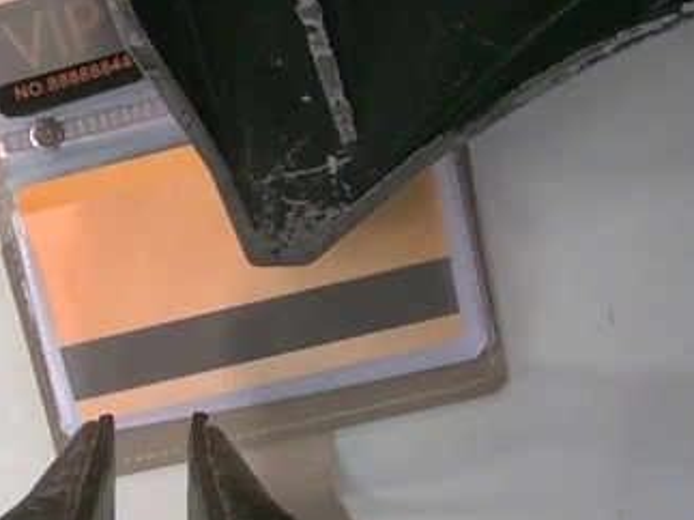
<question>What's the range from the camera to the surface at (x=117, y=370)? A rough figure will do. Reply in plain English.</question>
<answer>The surface at (x=117, y=370) appears at a camera distance of 21 cm.</answer>
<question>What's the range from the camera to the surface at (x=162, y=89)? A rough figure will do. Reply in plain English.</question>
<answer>The surface at (x=162, y=89) appears at a camera distance of 13 cm.</answer>
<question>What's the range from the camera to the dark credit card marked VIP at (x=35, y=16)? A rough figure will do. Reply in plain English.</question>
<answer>The dark credit card marked VIP at (x=35, y=16) appears at a camera distance of 18 cm.</answer>
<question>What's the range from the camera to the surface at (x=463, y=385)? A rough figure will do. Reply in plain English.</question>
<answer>The surface at (x=463, y=385) appears at a camera distance of 22 cm.</answer>
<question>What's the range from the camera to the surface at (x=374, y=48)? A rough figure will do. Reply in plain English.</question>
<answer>The surface at (x=374, y=48) appears at a camera distance of 14 cm.</answer>
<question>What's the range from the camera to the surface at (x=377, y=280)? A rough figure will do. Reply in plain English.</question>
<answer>The surface at (x=377, y=280) appears at a camera distance of 22 cm.</answer>
